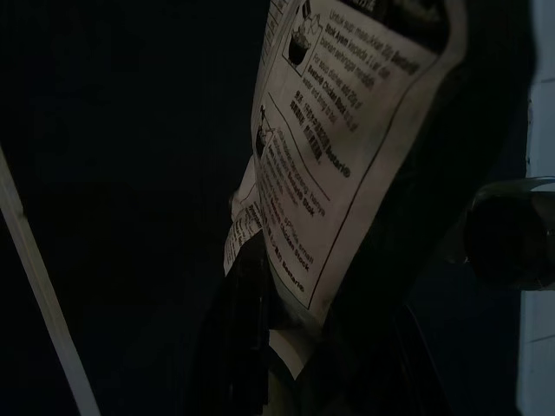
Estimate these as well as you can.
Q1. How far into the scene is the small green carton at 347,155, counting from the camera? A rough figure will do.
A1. Depth: 6 cm.

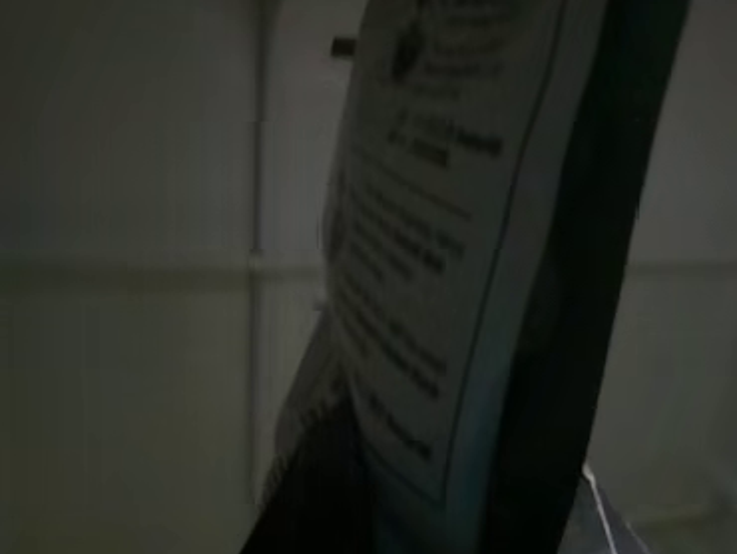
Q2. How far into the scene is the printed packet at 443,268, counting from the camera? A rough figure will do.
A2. Depth: 7 cm.

